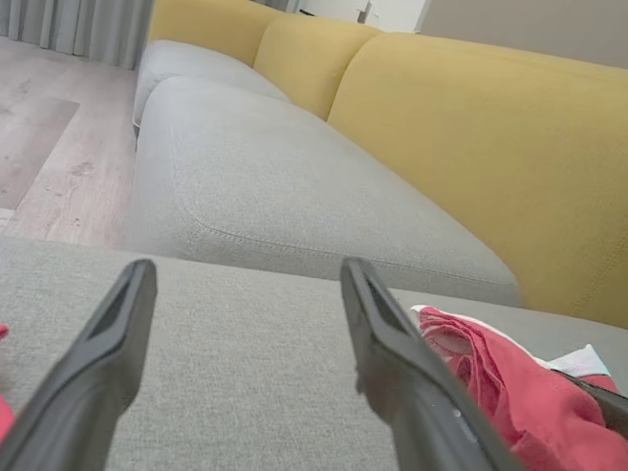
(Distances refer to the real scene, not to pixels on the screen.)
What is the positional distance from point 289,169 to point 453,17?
1.228 m

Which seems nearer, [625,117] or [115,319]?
[115,319]

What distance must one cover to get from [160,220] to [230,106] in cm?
57.1

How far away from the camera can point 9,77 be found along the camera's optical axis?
200.9 centimetres

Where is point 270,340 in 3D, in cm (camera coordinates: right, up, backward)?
(-2.7, -6.7, -29.7)

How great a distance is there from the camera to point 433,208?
0.893 m

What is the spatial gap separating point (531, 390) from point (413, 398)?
228mm

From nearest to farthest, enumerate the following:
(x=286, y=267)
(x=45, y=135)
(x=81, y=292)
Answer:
1. (x=81, y=292)
2. (x=286, y=267)
3. (x=45, y=135)

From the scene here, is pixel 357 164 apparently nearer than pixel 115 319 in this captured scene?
No

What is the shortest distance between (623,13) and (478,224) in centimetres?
64.0

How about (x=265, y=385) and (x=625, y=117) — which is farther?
(x=625, y=117)

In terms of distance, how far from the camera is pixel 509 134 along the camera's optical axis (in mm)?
907

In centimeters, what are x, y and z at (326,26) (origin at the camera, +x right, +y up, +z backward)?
(4.7, 82.4, -185.9)

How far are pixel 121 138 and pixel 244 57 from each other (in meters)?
1.114

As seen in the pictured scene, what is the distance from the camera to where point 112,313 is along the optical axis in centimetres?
8.5

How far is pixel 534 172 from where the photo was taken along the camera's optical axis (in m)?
0.839

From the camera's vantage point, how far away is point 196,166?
0.670 meters

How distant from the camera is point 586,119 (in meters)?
0.784

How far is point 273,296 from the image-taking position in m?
0.361

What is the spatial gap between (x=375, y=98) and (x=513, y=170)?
597 mm

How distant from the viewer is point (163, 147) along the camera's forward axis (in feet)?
2.611

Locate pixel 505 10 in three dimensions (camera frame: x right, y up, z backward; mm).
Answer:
(556, 660, -1446)

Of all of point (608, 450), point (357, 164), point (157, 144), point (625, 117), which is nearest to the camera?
point (608, 450)
